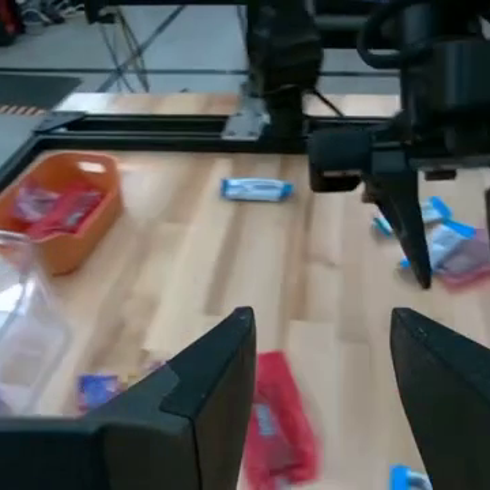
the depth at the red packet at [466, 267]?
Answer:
That's 0.445 m.
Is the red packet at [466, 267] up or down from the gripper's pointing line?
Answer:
Move down.
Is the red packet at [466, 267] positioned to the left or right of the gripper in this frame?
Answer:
Right, I think.
